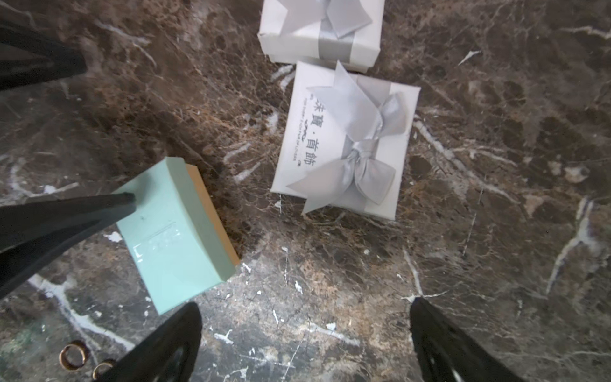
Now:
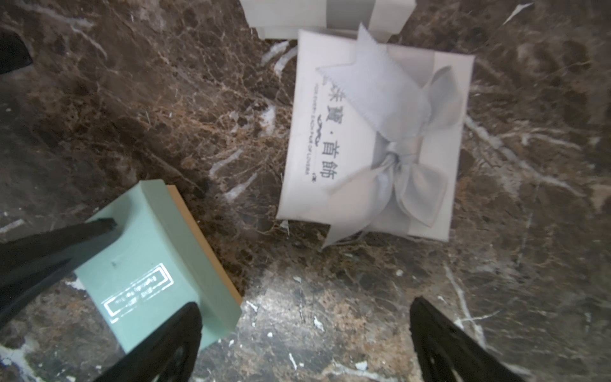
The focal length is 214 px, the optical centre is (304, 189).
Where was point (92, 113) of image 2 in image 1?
[140, 106]
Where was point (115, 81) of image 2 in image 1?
[160, 84]
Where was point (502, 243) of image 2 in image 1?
[451, 235]
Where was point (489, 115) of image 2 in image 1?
[445, 133]
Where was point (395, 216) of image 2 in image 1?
[356, 197]
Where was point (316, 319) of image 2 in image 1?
[297, 283]
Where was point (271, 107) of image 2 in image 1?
[275, 113]
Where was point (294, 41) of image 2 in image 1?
[295, 66]
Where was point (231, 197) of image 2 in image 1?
[238, 179]
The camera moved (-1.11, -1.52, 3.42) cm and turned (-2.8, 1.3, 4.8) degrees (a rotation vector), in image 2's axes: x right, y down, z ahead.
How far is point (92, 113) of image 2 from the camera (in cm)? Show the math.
Match in image 1: (140, 106)
Lens distortion: small
With the camera's turn undone = (140, 106) rotated by (2.8, -1.3, -4.8) degrees = (122, 107)
Disparity in x = 122 - 92 = 30 px
Pixels from centre = 122 - 304 = -182 px
Depth = (focal length * move right - pixels from centre * move ahead) / disparity = (214 * (-1.11) - (-182) * 3.42) / 30 = (-237.54 - (-622.44)) / 30 = 384.9 / 30 = 12.8 cm
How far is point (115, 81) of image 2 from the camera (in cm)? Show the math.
Match in image 1: (160, 84)
Lens distortion: small, but non-square pixels can throw off triangulation
Depth by eye ~ 12.5 cm
